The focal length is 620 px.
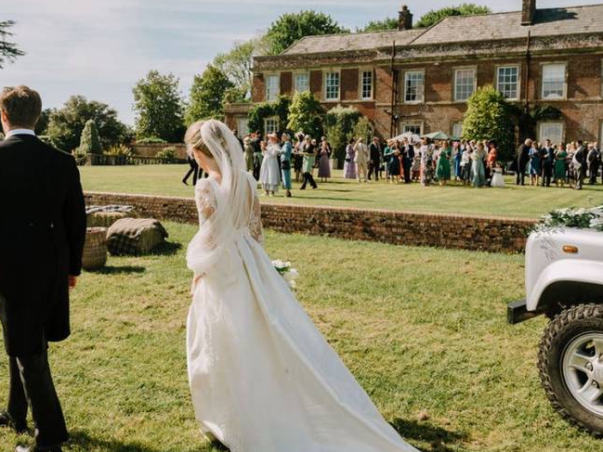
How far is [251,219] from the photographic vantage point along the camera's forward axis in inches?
158

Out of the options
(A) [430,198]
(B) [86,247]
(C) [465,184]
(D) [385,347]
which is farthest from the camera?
(C) [465,184]

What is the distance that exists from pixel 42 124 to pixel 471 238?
171 ft

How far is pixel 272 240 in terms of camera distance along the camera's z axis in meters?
11.3

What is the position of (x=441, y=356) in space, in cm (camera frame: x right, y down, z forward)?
(128, 120, 565)

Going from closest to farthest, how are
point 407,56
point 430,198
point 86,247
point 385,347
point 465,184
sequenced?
point 385,347 → point 86,247 → point 430,198 → point 465,184 → point 407,56

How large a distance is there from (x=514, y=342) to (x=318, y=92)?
39947 millimetres

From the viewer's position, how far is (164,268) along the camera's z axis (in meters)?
9.40

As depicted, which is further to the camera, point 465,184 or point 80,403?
point 465,184

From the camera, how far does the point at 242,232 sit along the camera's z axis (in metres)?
3.91

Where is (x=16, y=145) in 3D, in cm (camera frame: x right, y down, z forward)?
(-161, -46, 361)

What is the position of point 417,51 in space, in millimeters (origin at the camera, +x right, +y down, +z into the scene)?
(7370, -11072, 39450)

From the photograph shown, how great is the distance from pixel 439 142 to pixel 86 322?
29935mm

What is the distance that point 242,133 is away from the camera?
160 feet

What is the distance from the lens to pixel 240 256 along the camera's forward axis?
382cm

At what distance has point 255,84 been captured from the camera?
46705 millimetres

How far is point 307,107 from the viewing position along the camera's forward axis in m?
42.4

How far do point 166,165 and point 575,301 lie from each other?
37.4 meters

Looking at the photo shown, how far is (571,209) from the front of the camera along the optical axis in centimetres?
470

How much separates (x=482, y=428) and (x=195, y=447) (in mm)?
1952

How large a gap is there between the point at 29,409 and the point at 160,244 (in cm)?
655

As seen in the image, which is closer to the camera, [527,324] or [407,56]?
[527,324]

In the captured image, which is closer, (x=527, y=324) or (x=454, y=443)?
(x=454, y=443)
